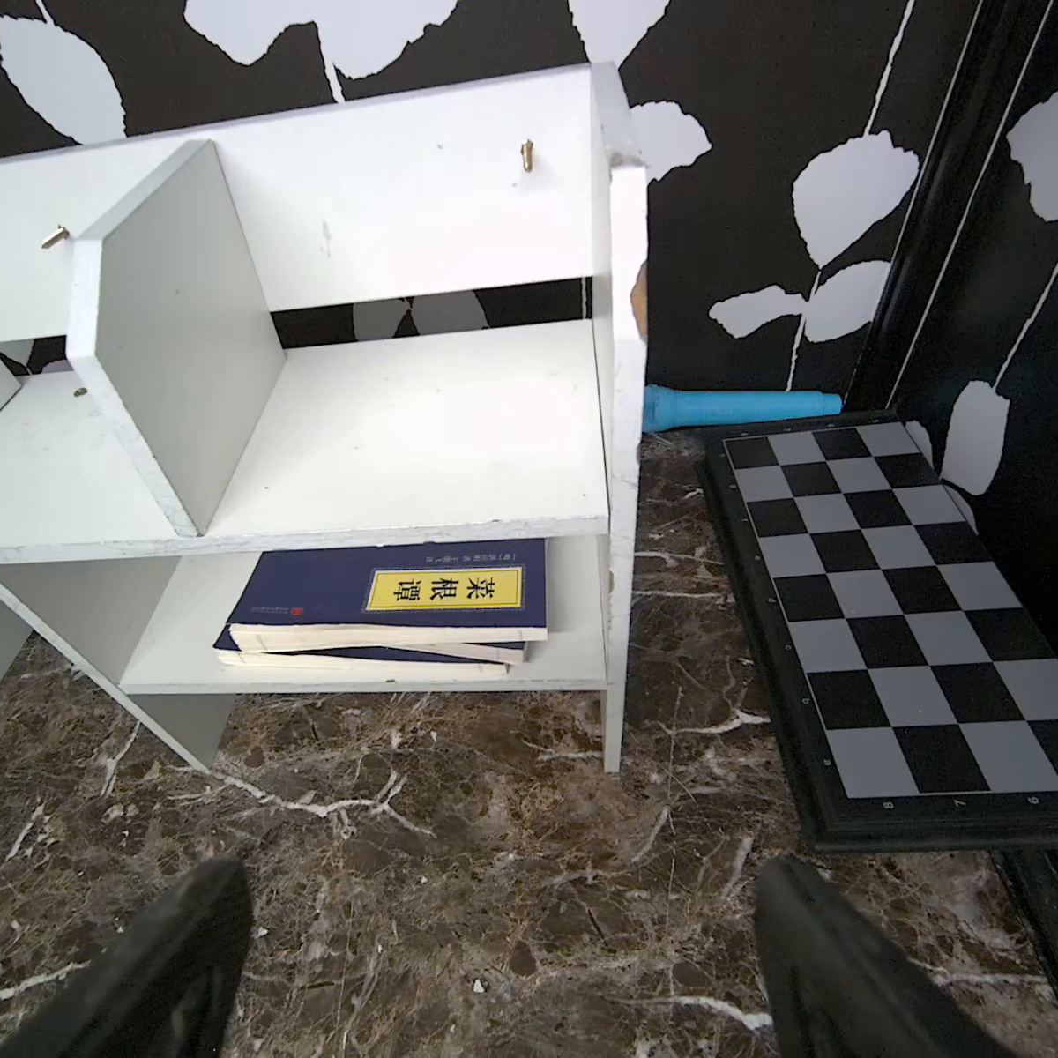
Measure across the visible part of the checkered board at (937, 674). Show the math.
Actual size: about 34.7 cm
Endpoints: (856, 416), (992, 846)
Apparent size = sqrt((992 - 856)^2 + (846 - 416)^2) = 451 px
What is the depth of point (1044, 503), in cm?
43.2
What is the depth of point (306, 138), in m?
0.280
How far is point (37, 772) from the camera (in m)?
0.481
